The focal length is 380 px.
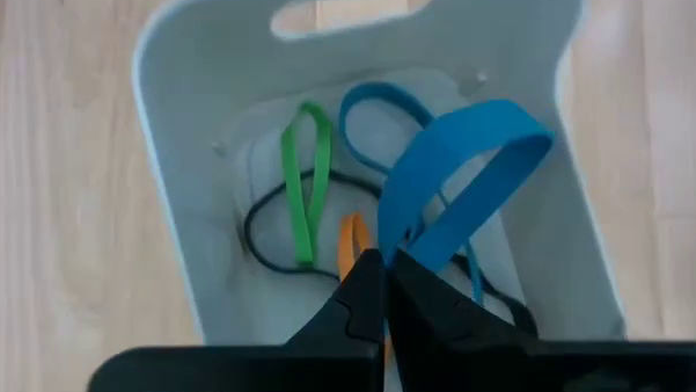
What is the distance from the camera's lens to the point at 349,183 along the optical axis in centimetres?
17.6

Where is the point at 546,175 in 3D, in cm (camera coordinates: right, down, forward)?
(7.9, -0.8, 14.9)

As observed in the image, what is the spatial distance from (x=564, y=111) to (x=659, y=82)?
0.206ft

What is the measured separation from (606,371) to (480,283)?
0.15 metres

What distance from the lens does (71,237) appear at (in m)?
0.16

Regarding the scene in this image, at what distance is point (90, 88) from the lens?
16.5cm

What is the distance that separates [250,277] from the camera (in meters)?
0.17

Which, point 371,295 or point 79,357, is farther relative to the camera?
point 79,357

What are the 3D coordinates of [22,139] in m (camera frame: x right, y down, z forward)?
(-0.141, -0.024, 0.159)

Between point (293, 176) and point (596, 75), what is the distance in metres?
0.17

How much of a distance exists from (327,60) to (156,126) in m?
0.08

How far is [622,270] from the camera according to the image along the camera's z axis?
196 millimetres

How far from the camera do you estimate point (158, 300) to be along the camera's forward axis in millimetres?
162

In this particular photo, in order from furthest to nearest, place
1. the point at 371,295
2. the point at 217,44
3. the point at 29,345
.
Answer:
the point at 29,345 > the point at 217,44 > the point at 371,295

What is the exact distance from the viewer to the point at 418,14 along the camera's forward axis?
0.13 meters

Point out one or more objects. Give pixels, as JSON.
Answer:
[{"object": "black band", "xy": [275, 244]}, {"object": "orange band", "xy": [351, 244]}, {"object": "green band", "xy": [305, 186]}, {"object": "bin", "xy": [191, 249]}]

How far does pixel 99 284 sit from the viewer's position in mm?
159

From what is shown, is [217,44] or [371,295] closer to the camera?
[371,295]
